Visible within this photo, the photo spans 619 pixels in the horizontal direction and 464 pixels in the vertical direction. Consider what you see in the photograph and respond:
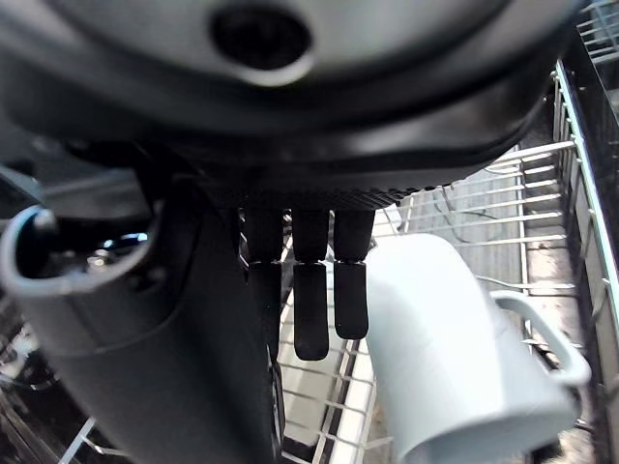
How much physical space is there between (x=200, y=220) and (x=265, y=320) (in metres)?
0.08

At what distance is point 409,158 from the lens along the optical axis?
6.1 centimetres

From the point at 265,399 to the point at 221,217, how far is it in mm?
50

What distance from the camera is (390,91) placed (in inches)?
1.88

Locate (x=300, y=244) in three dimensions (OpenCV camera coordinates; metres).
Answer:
(-0.004, 0.001, 0.142)

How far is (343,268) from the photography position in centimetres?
14.6

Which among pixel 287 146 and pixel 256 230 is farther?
pixel 256 230

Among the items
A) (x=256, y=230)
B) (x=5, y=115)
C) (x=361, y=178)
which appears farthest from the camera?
(x=256, y=230)

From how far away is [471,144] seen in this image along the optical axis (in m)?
0.06

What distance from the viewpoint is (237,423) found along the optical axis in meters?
0.07

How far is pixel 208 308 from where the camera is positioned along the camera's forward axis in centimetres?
5.7

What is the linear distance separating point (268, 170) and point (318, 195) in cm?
2.8

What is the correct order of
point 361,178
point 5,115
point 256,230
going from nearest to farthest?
point 5,115 → point 361,178 → point 256,230

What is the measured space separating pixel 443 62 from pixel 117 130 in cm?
5.4

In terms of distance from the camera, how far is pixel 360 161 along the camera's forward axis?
0.197ft

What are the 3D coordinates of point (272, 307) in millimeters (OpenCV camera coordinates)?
(-17, 31, 137)

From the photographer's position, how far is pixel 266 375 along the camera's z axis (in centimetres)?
7.8

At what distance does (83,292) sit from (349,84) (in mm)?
51

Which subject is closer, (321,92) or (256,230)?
(321,92)

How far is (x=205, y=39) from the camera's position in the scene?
0.04m

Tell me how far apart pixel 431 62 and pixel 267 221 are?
94mm

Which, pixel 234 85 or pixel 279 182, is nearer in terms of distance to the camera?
pixel 234 85

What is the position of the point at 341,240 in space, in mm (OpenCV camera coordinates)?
(16, -1, 140)
